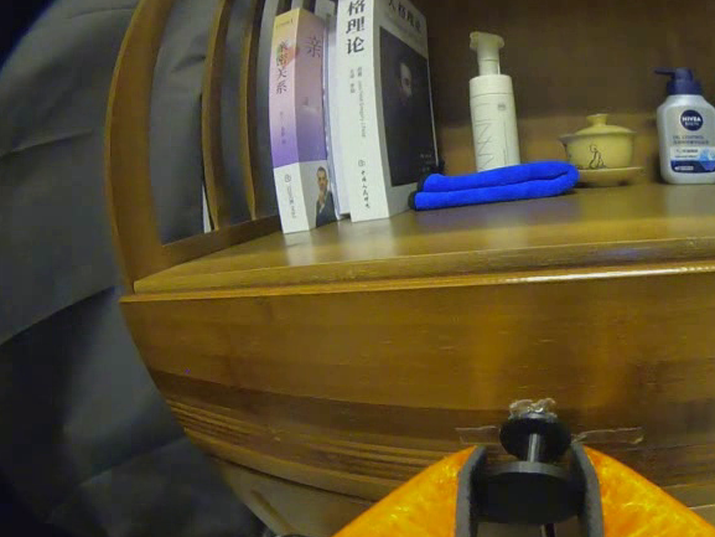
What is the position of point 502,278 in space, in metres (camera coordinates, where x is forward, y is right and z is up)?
(0.133, 0.049, -0.004)

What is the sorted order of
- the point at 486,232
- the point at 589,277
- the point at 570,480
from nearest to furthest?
the point at 570,480 < the point at 589,277 < the point at 486,232

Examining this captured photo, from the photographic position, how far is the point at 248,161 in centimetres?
36.5

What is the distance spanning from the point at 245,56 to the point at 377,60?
5.85 inches

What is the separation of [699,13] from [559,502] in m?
0.57

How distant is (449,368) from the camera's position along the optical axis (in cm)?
14.9

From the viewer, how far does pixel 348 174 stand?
0.32 m

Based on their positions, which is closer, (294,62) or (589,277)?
(589,277)

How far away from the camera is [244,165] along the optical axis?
36.6cm

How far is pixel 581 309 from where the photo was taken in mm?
119

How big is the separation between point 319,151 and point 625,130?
0.28 m

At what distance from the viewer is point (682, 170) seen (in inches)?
10.69

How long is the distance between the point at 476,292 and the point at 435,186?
0.667 feet

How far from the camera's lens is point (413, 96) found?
376 mm

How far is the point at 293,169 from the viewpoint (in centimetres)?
33.2

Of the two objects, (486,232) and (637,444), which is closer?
(637,444)

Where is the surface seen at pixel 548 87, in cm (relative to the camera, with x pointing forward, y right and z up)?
(38.9, 19.4, 24.6)

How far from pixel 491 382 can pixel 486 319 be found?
3.0 centimetres

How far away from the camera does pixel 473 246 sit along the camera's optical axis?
150 mm

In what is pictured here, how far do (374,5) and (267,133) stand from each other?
0.17m

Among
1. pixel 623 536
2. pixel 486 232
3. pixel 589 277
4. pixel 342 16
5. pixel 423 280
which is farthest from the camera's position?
pixel 342 16

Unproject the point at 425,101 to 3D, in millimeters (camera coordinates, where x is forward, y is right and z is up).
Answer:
(409, 57, 208)

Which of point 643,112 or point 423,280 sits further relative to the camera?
point 643,112
